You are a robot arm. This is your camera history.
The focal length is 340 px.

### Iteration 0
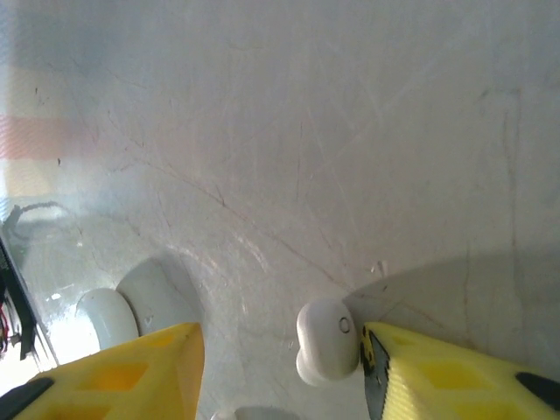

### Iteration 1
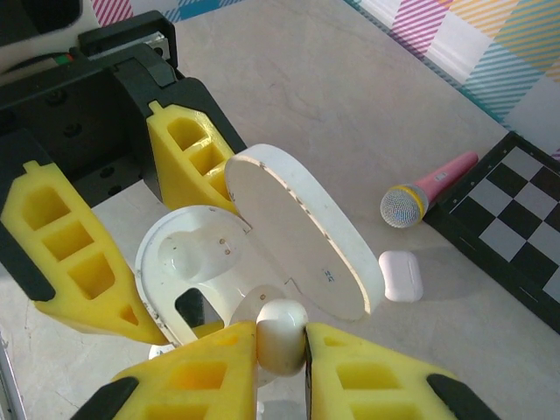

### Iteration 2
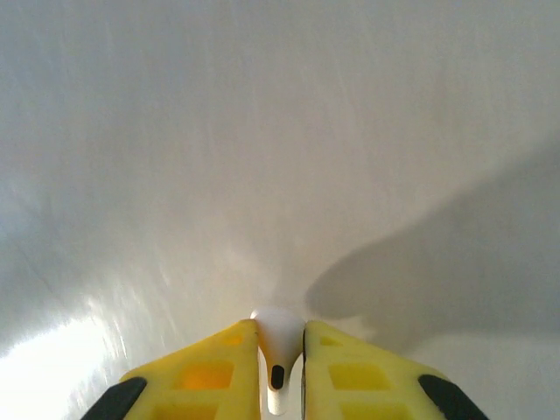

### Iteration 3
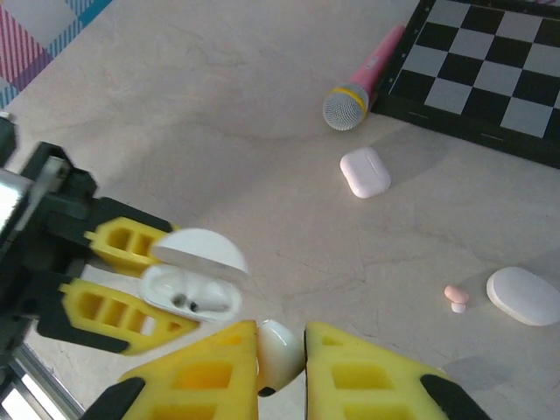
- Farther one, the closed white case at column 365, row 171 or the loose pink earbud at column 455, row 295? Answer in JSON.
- {"value": "closed white case"}
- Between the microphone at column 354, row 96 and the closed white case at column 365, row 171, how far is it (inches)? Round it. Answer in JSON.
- {"value_in": 3}
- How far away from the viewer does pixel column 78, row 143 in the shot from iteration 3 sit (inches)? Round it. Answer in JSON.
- {"value_in": 20}
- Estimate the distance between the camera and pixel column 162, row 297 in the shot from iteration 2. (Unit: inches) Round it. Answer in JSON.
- {"value_in": 5}
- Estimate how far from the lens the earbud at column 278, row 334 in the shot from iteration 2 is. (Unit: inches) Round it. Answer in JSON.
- {"value_in": 4}
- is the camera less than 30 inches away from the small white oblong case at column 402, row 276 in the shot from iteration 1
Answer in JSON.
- {"value": true}
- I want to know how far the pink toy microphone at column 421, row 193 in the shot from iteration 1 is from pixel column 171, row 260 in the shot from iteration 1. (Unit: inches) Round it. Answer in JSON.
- {"value_in": 15}
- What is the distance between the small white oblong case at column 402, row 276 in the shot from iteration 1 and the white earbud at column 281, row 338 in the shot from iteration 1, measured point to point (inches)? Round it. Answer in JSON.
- {"value_in": 13}
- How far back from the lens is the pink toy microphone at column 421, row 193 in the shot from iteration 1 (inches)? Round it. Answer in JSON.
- {"value_in": 16}
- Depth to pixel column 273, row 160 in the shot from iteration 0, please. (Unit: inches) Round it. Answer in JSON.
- {"value_in": 4}
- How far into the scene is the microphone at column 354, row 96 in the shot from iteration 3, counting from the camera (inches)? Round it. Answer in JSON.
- {"value_in": 15}
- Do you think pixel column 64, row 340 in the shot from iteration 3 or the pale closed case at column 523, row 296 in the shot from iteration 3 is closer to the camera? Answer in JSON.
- {"value": "pixel column 64, row 340 in the shot from iteration 3"}
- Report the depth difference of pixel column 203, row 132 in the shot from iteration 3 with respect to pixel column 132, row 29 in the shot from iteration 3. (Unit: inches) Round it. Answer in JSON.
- {"value_in": -4}
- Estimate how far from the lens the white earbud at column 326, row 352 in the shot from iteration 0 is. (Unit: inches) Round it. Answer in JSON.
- {"value_in": 4}
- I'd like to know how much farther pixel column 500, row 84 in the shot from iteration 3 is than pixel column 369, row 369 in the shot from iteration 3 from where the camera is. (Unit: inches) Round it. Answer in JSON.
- {"value_in": 12}
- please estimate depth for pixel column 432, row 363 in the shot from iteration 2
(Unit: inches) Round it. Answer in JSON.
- {"value_in": 3}
